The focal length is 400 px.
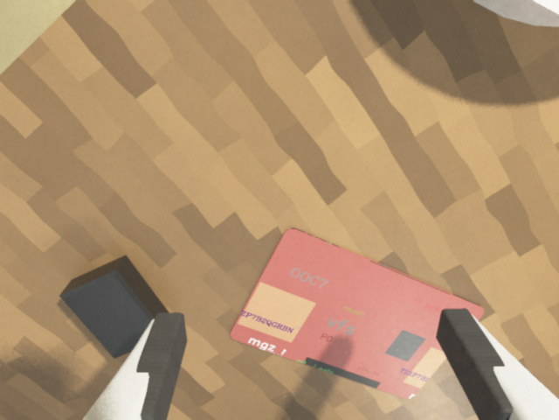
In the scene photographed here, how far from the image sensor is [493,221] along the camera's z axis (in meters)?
0.140

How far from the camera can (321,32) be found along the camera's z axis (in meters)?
0.113

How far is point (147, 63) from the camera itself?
4.54 inches

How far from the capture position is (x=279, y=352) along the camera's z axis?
16.1 cm

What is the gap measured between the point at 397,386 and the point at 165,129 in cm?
14.0

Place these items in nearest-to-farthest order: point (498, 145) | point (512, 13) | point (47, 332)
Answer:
point (512, 13), point (498, 145), point (47, 332)

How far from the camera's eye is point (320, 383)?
0.170 metres

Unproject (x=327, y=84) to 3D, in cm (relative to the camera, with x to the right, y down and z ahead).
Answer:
(1.4, -3.7, 11.9)

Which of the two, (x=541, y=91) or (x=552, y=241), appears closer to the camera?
(x=541, y=91)

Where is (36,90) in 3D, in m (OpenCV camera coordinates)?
(-0.072, -0.035, 0.118)

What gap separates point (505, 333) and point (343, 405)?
7.4cm

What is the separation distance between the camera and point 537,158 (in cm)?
13.1

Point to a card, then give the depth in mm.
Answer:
(347, 315), 154 mm

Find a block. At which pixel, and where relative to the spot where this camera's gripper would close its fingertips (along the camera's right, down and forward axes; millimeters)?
(113, 304), offset (-65, 1, 28)

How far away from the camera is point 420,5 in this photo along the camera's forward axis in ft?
0.365

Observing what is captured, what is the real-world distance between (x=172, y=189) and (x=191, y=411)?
104 millimetres

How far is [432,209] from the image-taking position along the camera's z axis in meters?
0.137

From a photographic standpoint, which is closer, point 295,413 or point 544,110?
point 544,110

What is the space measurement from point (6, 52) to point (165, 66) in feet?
0.146
